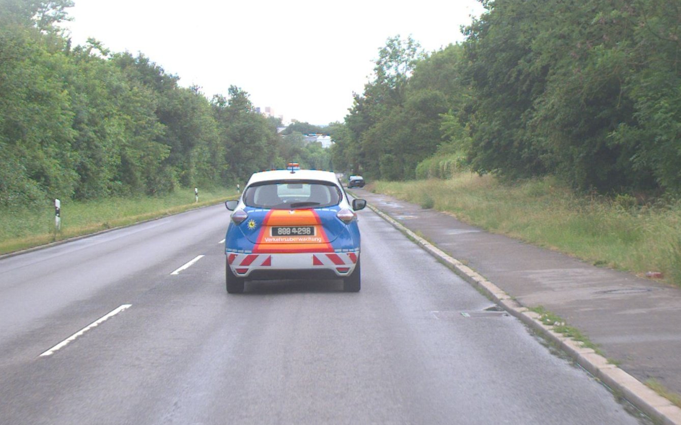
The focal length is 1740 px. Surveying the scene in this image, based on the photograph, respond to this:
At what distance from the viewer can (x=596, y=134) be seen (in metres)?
52.7

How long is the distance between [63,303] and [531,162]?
46.0 metres

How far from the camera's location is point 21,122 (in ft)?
187

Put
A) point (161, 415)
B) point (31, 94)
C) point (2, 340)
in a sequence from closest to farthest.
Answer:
point (161, 415) → point (2, 340) → point (31, 94)

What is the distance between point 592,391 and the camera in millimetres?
12066

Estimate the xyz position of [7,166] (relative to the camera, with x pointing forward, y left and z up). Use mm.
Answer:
(58039, 11123, 1527)

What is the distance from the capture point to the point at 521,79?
214 feet

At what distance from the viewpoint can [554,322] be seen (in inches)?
649

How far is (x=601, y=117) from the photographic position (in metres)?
51.5

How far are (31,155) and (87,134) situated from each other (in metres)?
18.7

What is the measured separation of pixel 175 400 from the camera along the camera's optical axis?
37.4ft

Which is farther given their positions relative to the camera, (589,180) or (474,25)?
(474,25)

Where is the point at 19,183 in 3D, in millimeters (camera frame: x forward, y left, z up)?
(57689, 10655, 948)

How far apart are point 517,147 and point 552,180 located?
4.60 m

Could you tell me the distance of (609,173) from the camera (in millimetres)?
52261

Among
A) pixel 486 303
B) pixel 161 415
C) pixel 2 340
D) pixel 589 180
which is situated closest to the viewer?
pixel 161 415

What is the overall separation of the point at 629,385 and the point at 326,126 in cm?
934

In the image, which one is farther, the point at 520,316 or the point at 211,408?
the point at 520,316

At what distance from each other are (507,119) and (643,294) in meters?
48.0

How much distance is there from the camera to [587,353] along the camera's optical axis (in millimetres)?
13957

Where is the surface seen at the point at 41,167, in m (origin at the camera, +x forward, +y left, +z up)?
(67.84, 11.66, 1.75)

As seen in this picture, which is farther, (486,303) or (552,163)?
(552,163)

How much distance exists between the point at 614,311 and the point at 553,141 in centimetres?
4389
